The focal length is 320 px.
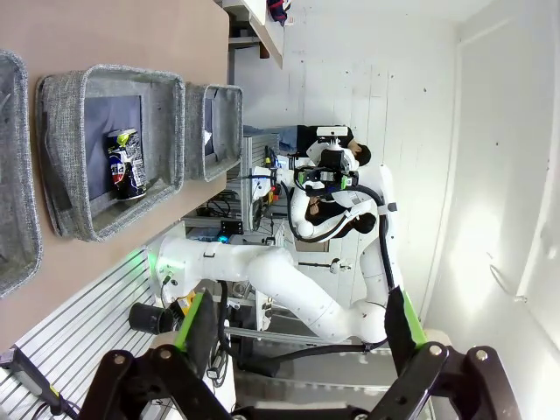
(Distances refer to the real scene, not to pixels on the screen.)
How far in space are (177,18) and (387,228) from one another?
2.331ft

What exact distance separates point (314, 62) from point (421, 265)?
9.099ft

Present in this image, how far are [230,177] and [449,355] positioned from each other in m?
2.02

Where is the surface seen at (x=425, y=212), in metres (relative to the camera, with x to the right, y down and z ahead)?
(1.710, -0.042, 3.552)

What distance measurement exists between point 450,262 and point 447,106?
5.877 feet

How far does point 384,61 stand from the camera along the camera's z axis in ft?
10.29

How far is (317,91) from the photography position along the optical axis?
3.37 meters

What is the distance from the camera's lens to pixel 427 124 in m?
3.26

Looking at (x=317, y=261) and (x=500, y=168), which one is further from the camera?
(x=317, y=261)

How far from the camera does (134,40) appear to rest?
47.1 cm

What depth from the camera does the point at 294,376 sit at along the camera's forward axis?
3.17m

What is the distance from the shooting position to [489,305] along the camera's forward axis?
2223 mm

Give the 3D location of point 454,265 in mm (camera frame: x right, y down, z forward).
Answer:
(1881, 546, 3111)

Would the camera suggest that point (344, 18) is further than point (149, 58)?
Yes

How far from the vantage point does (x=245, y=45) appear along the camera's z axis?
2.97m

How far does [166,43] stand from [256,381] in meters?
3.34

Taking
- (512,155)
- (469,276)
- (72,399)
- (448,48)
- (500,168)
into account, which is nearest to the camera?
(72,399)

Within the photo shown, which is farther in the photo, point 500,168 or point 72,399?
point 500,168

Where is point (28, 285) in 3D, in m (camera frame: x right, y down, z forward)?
(-0.328, 0.090, 0.309)

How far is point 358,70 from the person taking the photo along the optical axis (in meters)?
3.22

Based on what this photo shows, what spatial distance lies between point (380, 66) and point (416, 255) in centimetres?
230.4

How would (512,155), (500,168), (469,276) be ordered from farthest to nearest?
(469,276) → (500,168) → (512,155)

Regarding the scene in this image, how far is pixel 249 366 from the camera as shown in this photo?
2.83 metres
